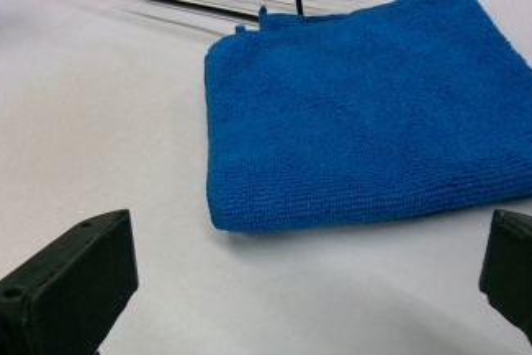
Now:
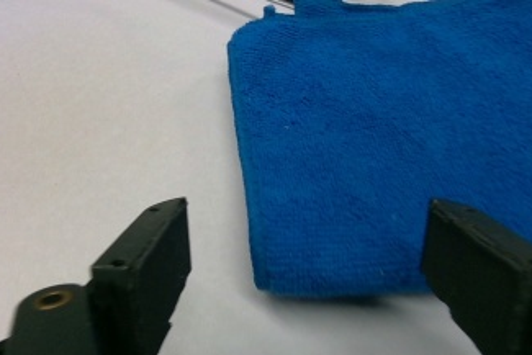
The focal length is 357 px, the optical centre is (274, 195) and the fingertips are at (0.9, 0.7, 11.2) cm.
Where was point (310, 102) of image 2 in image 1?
[268, 93]
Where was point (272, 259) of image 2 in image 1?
[222, 200]
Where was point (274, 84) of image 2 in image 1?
[240, 82]
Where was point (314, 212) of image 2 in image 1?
[257, 165]
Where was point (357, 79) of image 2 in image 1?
[307, 72]
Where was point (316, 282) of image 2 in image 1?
[257, 215]
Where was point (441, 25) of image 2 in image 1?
[380, 23]
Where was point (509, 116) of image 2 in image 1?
[431, 86]
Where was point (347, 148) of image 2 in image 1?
[295, 122]
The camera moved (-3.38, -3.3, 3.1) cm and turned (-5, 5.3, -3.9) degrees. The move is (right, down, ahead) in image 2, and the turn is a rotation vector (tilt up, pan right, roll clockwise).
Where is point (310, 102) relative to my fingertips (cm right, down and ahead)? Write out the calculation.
In image 1: (268, 93)
Lens distortion: small
Corrected for the turn = (268, 93) rotated by (5, -5.3, 3.9) degrees = (242, 56)
Shift in x = 242 − 310 = -68 px
Pixels from centre = 242 − 274 = -32 px
Depth = (focal length × move right − pixels from centre × move ahead) / shift = (357 × (-3.38) − (-32) × 3.1) / (-68) = (-1206.66 − (-99.2)) / (-68) = -1107.46 / (-68) = 16.3 cm
Right of the camera = (x − centre x) × depth / focal length = (310 − 274) × 16.3 / 357 = 1.6 cm
Down from the camera = (y − centre y) × depth / focal length = (102 − 195) × 16.3 / 357 = -4.2 cm
From the fingertips = (right, down, depth) − fingertips = (1.6, -4.2, 16.3) − (0.9, 0.7, 11.2) = (0.7, -4.9, 5.1) cm
Between the fingers? no
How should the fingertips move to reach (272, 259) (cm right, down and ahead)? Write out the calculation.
In image 1: (222, 200)
Lens distortion: small
Corrected for the turn = (222, 200) rotated by (5, -5.3, 3.9) degrees = (188, 164)
Shift in y = 164 − 259 = -95 px
Pixels from centre = 164 − 195 = -31 px
Depth = (focal length × move down − pixels from centre × move ahead) / shift = (357 × (-3.3) − (-31) × 3.1) / (-95) = (-1178.1 − (-96.1)) / (-95) = -1082 / (-95) = 11.4 cm
Right of the camera = (x − centre x) × depth / focal length = (272 − 274) × 11.4 / 357 = -0.1 cm
Down from the camera = (y − centre y) × depth / focal length = (259 − 195) × 11.4 / 357 = 2.0 cm
From the fingertips = (right, down, depth) − fingertips = (-0.1, 2.0, 11.4) − (0.9, 0.7, 11.2) = (-1.0, 1.3, 0.2) cm
Between the fingers? maybe
